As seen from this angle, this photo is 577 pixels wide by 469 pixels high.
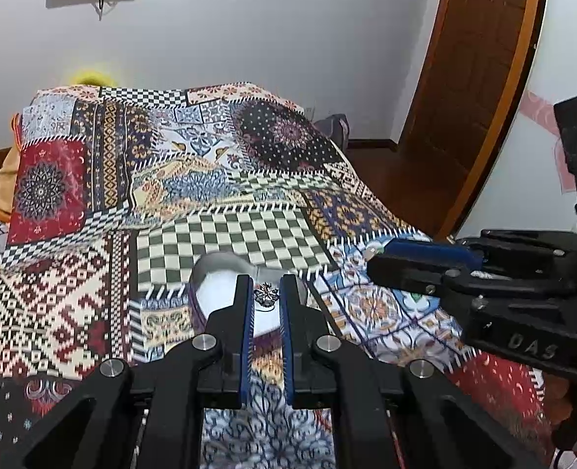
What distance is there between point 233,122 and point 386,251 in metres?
0.636

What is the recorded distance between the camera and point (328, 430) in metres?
0.179

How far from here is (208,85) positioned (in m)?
1.330

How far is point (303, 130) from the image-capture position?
744 mm

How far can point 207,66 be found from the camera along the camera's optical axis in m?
1.260

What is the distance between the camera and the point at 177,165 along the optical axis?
1.657 feet

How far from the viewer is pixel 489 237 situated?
0.161m

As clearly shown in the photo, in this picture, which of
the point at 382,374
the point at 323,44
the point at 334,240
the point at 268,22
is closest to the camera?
the point at 382,374

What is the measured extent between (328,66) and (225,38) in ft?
2.151

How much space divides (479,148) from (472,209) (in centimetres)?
66.1

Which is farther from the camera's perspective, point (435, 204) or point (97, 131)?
point (435, 204)

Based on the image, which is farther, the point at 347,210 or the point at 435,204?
the point at 435,204

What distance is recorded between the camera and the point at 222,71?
1.318 meters

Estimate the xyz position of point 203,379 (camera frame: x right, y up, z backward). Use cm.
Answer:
(-2.2, -3.9, -7.1)

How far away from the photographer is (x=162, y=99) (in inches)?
27.11

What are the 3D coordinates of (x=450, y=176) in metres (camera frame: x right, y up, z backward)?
(1.084, 0.365, -1.779)

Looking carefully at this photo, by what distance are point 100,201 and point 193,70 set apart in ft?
3.532

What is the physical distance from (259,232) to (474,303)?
270 mm

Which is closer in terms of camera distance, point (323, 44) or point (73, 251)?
point (73, 251)

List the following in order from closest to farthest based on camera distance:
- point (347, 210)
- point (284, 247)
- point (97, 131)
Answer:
point (284, 247) < point (347, 210) < point (97, 131)

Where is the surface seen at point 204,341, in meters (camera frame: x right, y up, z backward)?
(-0.024, -0.031, -0.081)

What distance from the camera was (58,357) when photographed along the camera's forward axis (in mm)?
175

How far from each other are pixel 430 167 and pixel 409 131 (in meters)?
0.339
